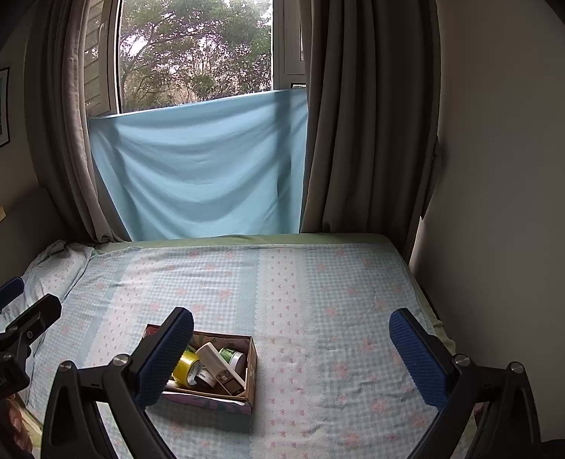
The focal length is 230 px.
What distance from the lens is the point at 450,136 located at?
68.1cm

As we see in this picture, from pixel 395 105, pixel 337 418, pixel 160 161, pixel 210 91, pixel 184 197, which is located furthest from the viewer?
pixel 184 197

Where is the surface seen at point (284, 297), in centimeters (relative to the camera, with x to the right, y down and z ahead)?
(0.6, 22.3, 74.6)

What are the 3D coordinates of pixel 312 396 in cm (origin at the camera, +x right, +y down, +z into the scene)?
(7.2, 41.2, 46.6)

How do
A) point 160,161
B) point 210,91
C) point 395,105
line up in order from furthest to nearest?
point 160,161 → point 210,91 → point 395,105

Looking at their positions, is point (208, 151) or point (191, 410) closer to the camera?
point (191, 410)

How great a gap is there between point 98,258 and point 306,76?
127.7 centimetres

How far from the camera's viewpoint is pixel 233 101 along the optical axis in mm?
939

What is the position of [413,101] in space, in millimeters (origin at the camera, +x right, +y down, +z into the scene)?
(513, -520, 714)

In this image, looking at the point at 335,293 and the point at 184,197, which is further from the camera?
the point at 184,197

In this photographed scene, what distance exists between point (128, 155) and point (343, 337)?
1.315 m

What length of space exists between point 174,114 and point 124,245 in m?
0.705

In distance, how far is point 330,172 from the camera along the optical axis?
3.058 ft

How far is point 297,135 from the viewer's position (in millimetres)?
1036

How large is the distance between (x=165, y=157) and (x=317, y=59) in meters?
0.850

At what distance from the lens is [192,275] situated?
84.3cm

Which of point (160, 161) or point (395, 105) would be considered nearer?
point (395, 105)

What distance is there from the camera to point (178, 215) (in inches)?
48.21

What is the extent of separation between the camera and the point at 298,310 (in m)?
0.698

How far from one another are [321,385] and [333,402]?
2.24 inches

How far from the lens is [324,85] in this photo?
0.727m

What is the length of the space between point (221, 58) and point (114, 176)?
2.856 ft

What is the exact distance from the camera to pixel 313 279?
0.808m
